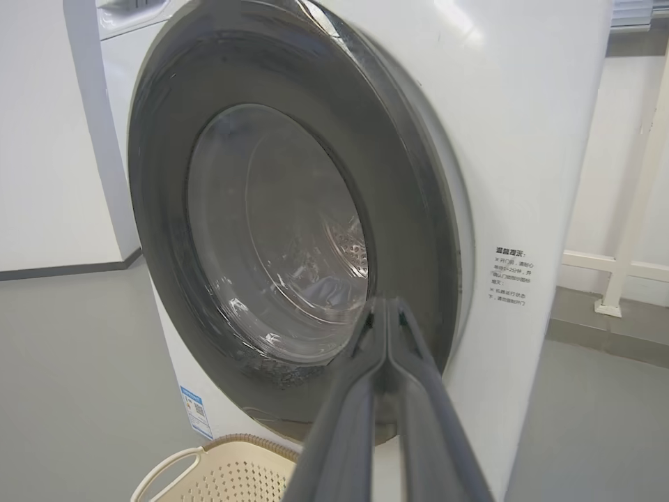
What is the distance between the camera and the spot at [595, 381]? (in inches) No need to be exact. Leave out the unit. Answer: 30
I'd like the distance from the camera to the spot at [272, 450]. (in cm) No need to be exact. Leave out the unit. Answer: 52
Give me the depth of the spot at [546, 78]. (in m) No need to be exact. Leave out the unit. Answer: 0.20
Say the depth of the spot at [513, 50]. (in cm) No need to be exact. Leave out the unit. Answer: 21
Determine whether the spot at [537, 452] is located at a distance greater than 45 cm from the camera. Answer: Yes
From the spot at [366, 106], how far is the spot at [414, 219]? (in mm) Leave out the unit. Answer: 82
